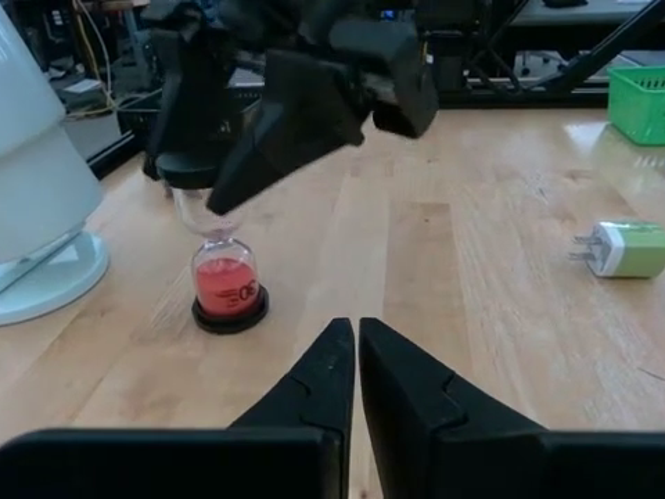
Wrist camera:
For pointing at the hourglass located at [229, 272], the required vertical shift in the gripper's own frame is down.
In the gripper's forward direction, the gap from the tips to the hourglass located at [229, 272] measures 13.2 centimeters.
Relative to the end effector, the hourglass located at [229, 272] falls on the left.
